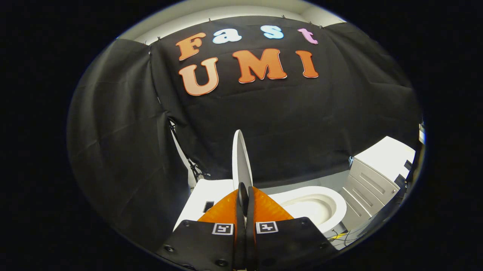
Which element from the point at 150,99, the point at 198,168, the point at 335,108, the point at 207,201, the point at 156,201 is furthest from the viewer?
the point at 198,168

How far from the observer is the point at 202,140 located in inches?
44.43

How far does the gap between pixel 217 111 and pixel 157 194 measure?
3.067ft

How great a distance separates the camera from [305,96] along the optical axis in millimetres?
902

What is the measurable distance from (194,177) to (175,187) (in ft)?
1.397

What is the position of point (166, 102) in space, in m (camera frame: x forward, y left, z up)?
(0.847, 0.673, 0.348)

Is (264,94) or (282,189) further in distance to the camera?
(282,189)

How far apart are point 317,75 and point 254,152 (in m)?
1.052

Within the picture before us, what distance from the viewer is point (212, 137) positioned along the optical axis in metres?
1.089

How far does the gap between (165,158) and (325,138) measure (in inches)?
60.39

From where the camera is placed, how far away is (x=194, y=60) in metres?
0.735

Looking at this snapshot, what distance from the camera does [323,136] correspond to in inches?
42.13

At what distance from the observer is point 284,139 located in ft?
3.565

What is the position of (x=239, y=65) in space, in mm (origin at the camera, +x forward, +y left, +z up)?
(784, 43, 647)

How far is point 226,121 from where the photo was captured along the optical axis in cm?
100.9

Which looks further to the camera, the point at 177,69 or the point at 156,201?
the point at 177,69

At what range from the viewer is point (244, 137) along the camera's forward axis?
1083mm

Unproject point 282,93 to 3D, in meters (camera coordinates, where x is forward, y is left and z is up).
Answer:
(0.893, -0.301, 0.418)

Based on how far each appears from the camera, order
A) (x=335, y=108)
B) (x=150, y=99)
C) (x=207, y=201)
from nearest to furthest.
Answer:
(x=207, y=201) → (x=150, y=99) → (x=335, y=108)

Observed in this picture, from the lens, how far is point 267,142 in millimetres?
1107

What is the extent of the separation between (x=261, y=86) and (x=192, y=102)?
1.938 feet

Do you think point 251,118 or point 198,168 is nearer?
point 251,118

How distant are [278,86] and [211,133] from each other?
73.6cm
